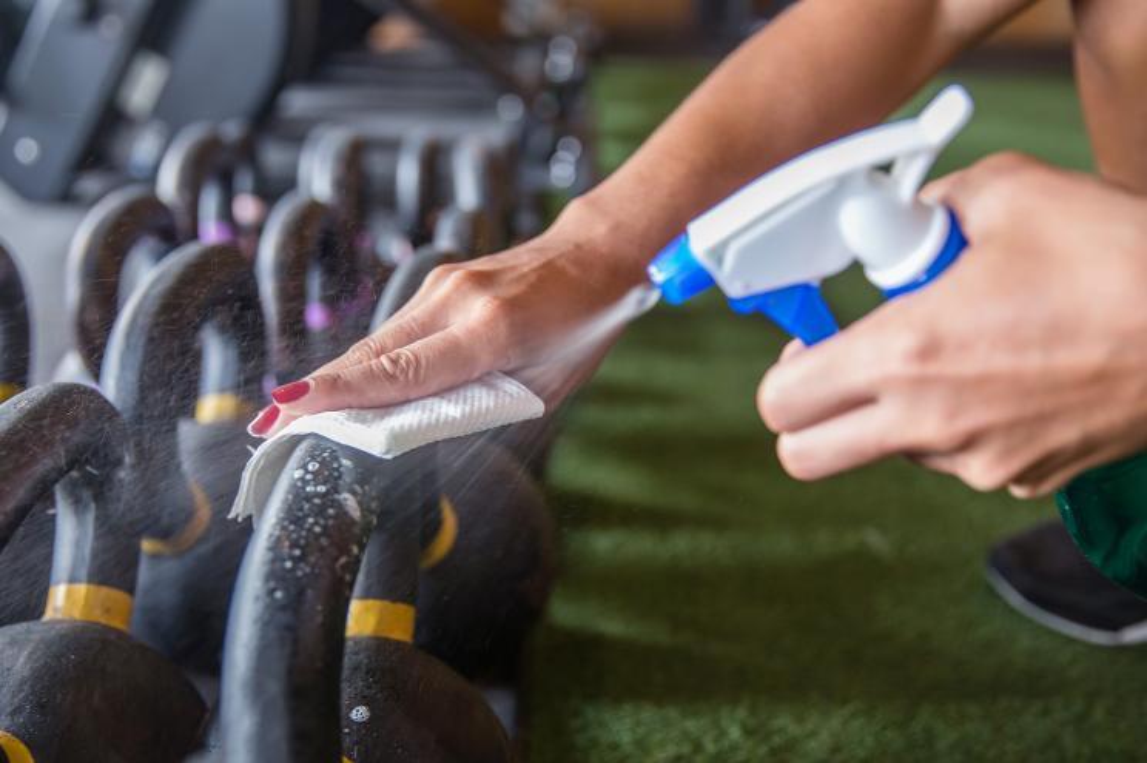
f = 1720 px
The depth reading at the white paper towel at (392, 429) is 737 mm.
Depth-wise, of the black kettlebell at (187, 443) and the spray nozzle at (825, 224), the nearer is the spray nozzle.
